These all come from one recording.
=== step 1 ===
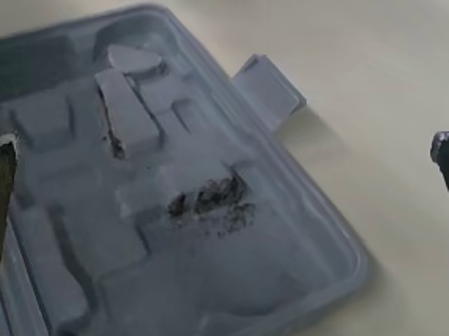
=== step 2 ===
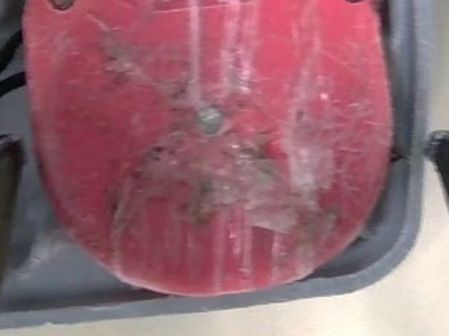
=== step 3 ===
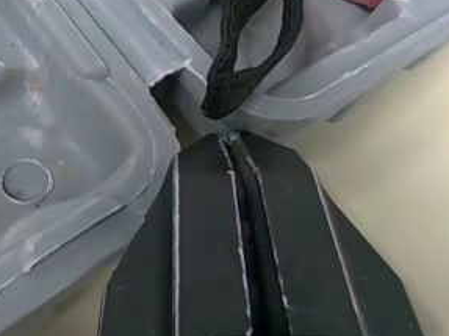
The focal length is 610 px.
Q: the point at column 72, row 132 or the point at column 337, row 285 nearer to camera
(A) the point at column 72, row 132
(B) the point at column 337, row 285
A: B
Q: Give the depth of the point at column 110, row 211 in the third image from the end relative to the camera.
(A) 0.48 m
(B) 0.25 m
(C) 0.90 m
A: B
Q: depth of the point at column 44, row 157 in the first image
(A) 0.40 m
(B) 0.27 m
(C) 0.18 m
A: B
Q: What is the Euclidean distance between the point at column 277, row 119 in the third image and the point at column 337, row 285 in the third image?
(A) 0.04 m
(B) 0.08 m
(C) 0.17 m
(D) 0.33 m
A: A
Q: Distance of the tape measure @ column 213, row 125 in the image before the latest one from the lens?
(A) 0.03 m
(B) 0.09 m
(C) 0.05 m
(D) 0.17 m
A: B
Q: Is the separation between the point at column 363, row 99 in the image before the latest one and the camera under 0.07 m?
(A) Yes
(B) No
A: B
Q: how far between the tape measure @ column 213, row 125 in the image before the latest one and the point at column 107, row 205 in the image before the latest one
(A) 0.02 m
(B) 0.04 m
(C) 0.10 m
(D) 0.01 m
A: A
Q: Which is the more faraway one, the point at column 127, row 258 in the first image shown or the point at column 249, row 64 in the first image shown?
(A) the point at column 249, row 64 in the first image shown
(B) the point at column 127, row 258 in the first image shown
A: A
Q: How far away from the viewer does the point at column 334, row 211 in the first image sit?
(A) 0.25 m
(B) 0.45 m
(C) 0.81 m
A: A
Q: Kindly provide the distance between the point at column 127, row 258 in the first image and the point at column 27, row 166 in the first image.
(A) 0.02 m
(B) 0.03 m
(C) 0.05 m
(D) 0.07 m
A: D
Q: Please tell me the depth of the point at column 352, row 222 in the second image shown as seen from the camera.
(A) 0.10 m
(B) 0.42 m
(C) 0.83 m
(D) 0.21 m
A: A
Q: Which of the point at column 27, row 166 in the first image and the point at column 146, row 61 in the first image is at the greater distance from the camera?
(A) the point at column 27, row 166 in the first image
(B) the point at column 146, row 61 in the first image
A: B
